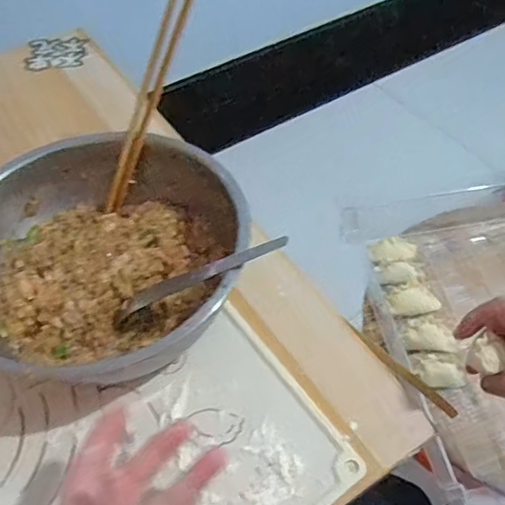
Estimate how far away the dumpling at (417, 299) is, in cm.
54.9
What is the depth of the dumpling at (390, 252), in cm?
58.4
